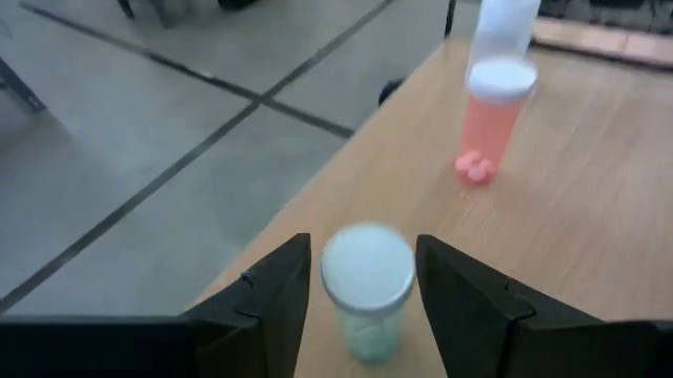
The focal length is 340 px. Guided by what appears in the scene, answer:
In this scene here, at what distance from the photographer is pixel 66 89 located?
2.297 meters

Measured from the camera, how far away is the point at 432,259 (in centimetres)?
9.2

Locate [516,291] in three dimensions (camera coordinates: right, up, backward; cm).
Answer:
(3.6, -2.0, -6.9)

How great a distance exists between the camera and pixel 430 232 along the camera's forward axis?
164mm

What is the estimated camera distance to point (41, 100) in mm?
2240

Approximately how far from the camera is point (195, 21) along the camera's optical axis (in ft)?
9.173

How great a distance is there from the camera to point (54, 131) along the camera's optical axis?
2.001 meters

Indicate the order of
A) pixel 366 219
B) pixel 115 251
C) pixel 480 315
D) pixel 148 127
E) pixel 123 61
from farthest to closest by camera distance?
1. pixel 123 61
2. pixel 148 127
3. pixel 115 251
4. pixel 366 219
5. pixel 480 315

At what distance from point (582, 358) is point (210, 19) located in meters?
3.297

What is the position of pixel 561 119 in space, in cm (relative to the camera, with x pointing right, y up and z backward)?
(13.5, 4.4, -20.6)

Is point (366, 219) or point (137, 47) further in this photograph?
point (137, 47)

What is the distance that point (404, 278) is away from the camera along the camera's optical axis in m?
0.091

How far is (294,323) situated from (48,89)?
307.8 cm

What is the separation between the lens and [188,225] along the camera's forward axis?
1448 mm

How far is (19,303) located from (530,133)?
5.851ft

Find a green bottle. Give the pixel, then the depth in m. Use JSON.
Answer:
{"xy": [367, 291], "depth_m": 0.090}

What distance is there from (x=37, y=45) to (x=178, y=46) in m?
1.307

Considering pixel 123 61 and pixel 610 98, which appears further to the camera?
pixel 123 61
